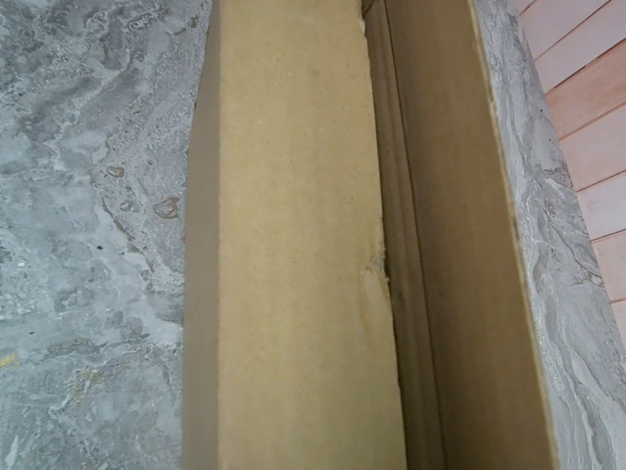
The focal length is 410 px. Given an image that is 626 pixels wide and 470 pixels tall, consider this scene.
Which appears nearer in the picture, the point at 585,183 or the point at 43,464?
the point at 43,464

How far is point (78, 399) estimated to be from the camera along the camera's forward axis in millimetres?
224

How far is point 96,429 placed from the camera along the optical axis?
0.223 metres

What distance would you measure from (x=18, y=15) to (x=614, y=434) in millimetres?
608

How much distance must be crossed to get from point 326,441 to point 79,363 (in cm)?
17.9

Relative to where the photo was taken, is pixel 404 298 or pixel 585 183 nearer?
pixel 404 298

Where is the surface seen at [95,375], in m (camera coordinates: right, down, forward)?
(-0.112, 0.070, 0.231)

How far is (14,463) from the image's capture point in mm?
207

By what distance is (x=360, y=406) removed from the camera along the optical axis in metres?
0.106

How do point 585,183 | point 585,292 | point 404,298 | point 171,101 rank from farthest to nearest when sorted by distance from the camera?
1. point 585,183
2. point 585,292
3. point 171,101
4. point 404,298

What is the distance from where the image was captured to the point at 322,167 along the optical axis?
0.421 feet

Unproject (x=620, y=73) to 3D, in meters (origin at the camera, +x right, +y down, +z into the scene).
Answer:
(0.374, -0.184, 0.466)

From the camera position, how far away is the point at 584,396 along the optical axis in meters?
0.393

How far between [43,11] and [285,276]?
0.871 feet

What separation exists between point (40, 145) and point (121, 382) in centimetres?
13.1

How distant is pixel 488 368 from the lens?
0.096 m

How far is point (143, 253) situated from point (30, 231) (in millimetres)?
53

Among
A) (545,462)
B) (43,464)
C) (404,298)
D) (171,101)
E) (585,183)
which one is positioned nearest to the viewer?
(545,462)

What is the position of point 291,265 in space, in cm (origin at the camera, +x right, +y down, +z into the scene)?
(-0.5, 0.8, 11.4)

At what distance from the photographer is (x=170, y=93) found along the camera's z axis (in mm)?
302

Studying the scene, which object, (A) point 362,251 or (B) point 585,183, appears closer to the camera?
(A) point 362,251

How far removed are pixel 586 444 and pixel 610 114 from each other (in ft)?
1.209

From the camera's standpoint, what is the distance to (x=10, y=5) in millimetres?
278
